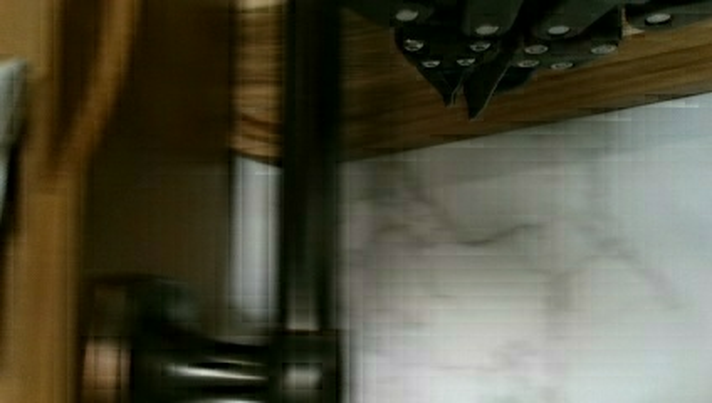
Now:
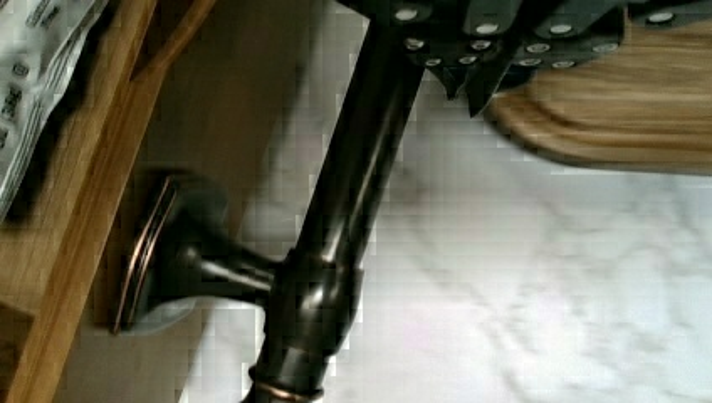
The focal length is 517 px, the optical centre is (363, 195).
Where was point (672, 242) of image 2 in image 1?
[412, 218]
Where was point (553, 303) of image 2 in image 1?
hidden
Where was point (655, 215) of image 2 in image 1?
[391, 196]
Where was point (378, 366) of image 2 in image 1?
out of view
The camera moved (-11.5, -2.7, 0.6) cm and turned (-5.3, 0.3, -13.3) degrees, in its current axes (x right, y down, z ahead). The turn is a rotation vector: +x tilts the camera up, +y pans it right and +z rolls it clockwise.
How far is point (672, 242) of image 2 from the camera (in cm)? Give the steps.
Match in image 1: (412, 218)
Lens distortion: small
With the camera's turn undone = (412, 218) rotated by (5.3, -0.3, 13.3) degrees = (408, 181)
Parallax in x = 408 - 672 = -264 px
Pixels from centre = 408 - 363 = 45 px
Depth = (focal length * move right - pixels from centre * move ahead) / parallax = (517 * (-11.5) - 45 * 0.6) / (-264) = (-5945.5 - 27) / (-264) = -5972.5 / (-264) = 22.6 cm
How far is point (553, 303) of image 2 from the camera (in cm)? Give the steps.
Match in image 1: hidden, so can't triangulate
Depth by eye ≈ 22.9 cm
